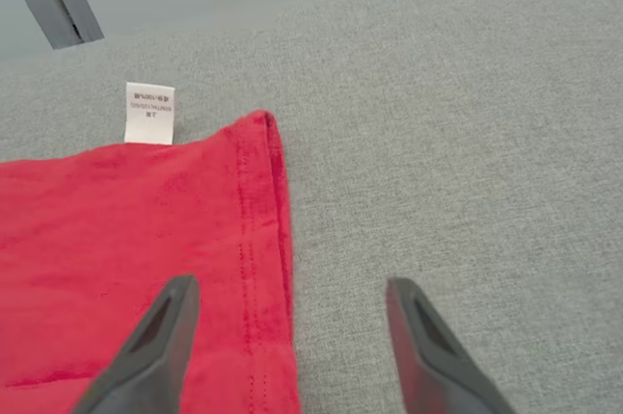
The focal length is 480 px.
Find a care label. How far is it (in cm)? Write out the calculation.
Location: (151, 99)
Endpoints: (147, 142), (151, 84)
Apparent span = sqrt((151 - 147)^2 + (142 - 84)^2) = 58 px
Actual span ≈ 3.0 cm
Distance = focal length * actual span / apparent span = 480 * 3.0 / 58 = 24.8 cm
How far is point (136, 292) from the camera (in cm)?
20.5
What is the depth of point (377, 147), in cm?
24.1
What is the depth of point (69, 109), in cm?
30.6
